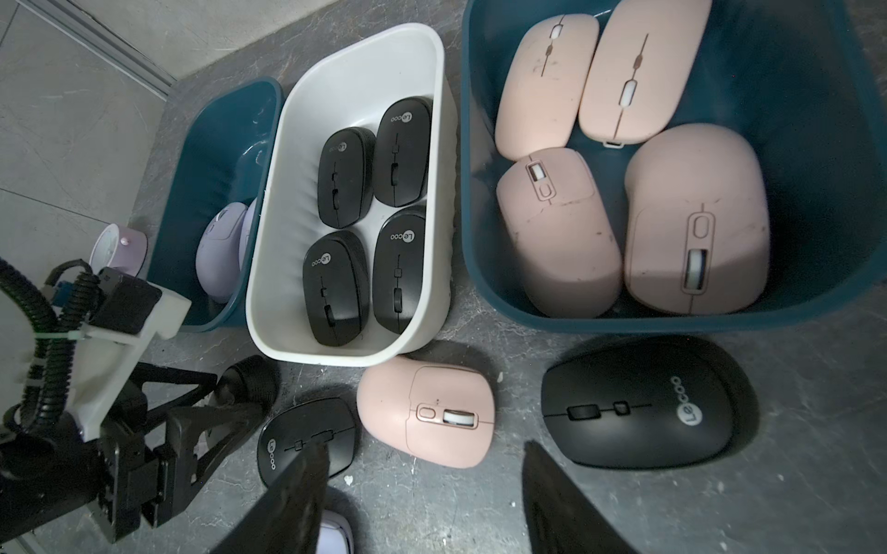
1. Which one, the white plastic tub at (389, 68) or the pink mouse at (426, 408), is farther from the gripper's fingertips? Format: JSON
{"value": "white plastic tub"}
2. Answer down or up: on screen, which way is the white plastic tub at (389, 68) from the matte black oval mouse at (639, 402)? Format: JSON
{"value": "up"}
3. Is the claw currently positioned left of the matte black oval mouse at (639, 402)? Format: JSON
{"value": true}
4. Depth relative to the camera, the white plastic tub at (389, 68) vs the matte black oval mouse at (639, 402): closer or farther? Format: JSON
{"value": "farther"}
